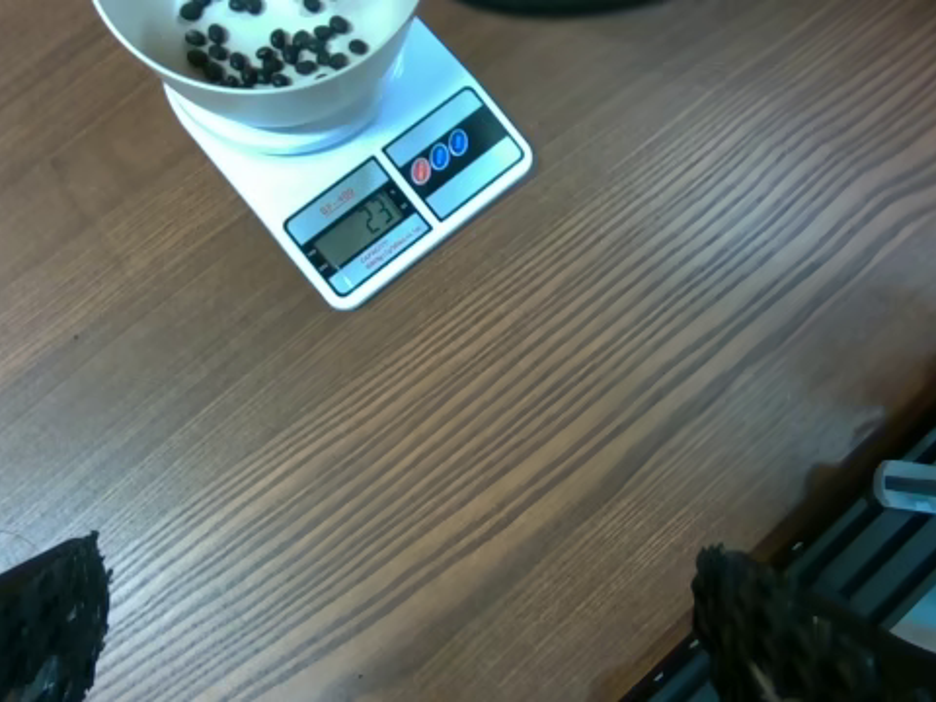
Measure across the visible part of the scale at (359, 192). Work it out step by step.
True span ≈ 15.0 cm
Edges: (252, 208), (447, 51)
Span in the image = √((447 − 252)² + (208 − 51)²) = 250 px
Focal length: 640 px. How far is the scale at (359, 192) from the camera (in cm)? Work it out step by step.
Depth = focal length × true span / span in the image = 640 × 15.0 / 250 = 38.4 cm
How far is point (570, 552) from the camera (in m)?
0.354
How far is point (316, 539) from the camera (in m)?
0.351
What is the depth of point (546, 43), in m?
0.407
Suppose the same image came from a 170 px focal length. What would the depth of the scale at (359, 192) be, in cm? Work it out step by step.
Depth = focal length × true span / span in the image = 170 × 15.0 / 250 = 10.2 cm
